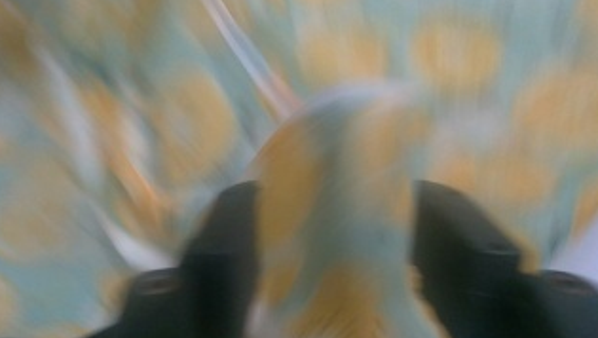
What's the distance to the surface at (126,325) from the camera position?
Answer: 5.8 centimetres.
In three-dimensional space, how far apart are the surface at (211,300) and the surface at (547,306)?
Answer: 5.4 centimetres.
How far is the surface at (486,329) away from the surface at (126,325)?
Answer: 6.1 centimetres.
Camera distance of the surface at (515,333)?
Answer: 6.8 centimetres.
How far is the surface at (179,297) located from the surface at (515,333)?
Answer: 5.6 centimetres.
